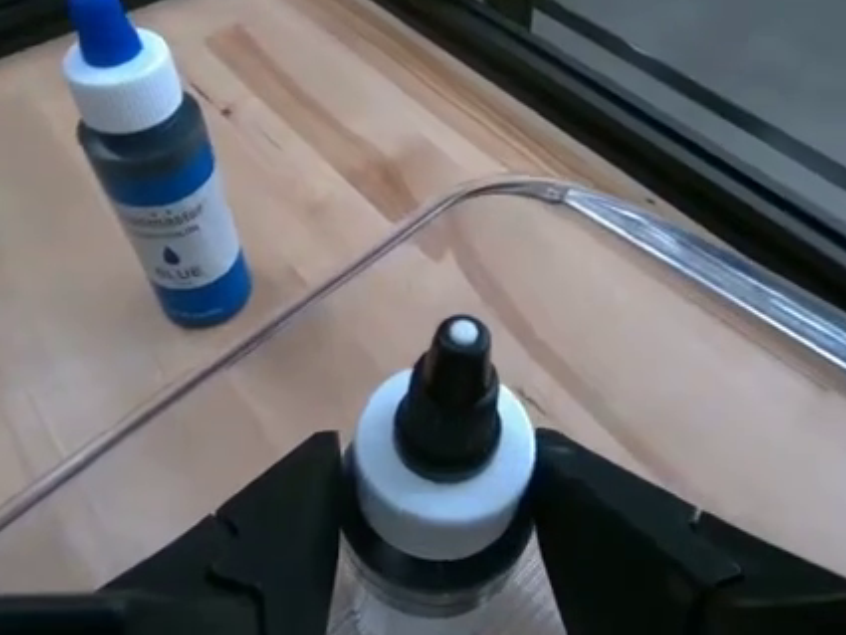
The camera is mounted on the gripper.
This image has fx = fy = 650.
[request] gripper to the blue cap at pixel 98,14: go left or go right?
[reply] Left.
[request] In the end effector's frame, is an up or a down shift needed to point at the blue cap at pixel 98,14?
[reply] Up.
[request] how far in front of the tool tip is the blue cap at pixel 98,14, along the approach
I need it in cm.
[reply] 7.4 cm.
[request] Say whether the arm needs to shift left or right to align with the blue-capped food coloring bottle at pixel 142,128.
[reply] Left.
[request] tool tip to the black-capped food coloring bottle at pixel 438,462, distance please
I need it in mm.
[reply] 20 mm.
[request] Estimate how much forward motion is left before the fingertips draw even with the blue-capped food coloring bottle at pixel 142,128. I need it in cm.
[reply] 7.9 cm.
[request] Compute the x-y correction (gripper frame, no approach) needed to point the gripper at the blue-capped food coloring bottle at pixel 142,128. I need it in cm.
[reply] Left by 7.3 cm, then up by 5.1 cm.
